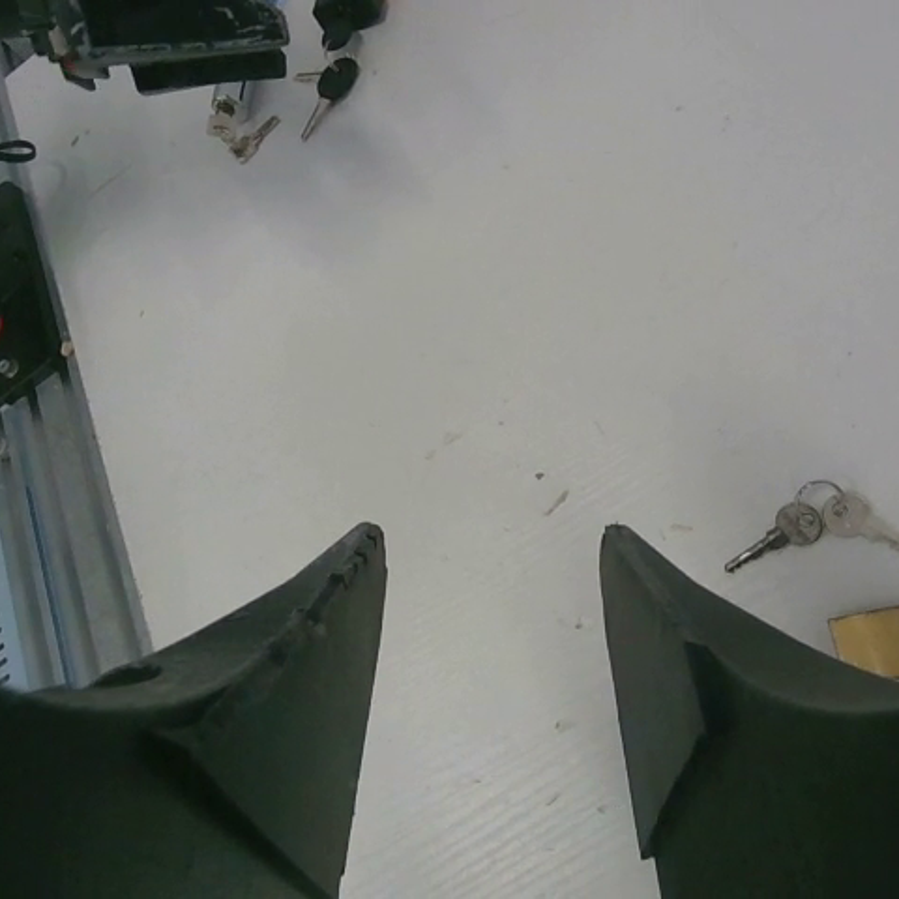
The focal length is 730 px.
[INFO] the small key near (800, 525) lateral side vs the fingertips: Right
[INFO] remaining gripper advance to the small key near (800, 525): 0.088 meters
